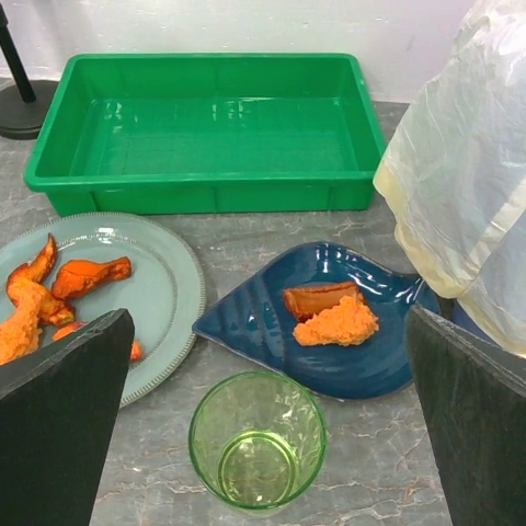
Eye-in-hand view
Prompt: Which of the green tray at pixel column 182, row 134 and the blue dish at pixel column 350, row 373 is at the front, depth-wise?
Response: The closer one is the blue dish.

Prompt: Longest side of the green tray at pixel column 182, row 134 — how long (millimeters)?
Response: It measures roughly 369mm.

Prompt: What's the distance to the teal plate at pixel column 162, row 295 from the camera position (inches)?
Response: Maybe 17.4in.

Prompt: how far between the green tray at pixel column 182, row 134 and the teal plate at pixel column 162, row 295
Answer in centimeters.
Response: ~25.5cm

